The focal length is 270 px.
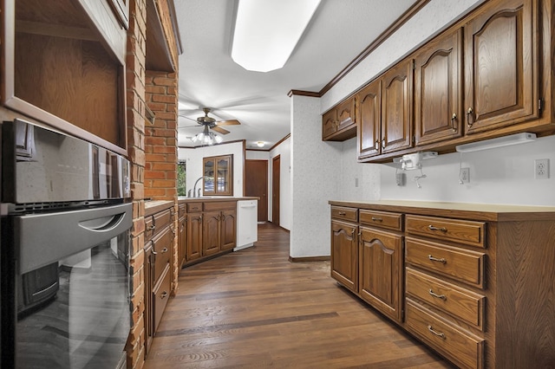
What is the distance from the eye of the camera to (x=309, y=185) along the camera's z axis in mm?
3695

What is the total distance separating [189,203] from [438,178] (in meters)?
2.77

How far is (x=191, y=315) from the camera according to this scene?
208 cm

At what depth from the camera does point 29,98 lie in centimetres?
59

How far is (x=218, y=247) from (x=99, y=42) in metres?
3.39

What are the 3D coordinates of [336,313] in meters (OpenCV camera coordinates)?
(0.47, 1.03, 2.14)

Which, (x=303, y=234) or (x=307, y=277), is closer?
(x=307, y=277)

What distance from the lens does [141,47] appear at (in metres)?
1.28

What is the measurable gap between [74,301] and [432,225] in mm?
1708

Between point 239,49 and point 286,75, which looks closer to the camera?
point 239,49

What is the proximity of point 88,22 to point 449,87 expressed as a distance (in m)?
2.01

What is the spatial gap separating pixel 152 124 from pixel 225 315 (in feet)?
5.45

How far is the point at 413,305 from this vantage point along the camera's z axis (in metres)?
1.73

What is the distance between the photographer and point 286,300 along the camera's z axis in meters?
2.38

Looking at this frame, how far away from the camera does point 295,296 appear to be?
2467 millimetres

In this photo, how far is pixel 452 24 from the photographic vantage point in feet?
5.89

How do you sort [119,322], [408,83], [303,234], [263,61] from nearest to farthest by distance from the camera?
[119,322] < [408,83] < [263,61] < [303,234]

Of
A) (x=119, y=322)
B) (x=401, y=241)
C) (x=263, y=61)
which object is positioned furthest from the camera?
(x=263, y=61)

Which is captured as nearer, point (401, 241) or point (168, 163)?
point (401, 241)

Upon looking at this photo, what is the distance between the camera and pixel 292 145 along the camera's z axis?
3.71m

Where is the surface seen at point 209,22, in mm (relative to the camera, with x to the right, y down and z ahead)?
(-563, -1345, 2215)

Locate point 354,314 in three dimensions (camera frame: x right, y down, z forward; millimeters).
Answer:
(609, 1036, 2125)

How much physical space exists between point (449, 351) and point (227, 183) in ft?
21.5
